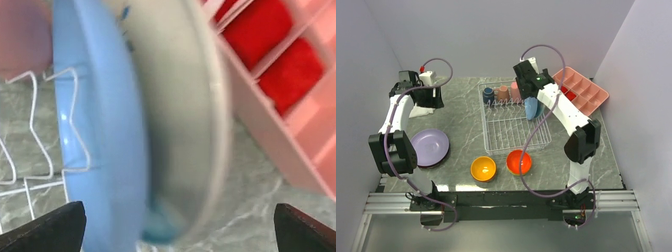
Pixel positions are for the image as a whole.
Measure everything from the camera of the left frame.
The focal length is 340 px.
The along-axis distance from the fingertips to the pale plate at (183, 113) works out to 69 millimeters.
